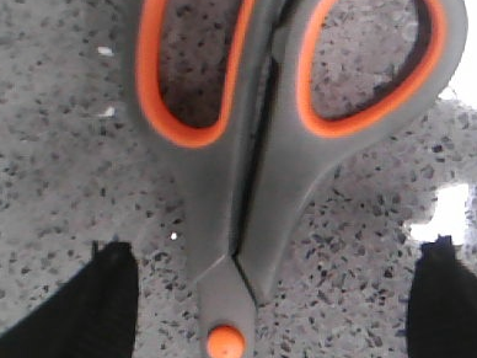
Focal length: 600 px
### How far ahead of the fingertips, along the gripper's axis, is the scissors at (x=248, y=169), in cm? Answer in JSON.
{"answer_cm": 4.0}

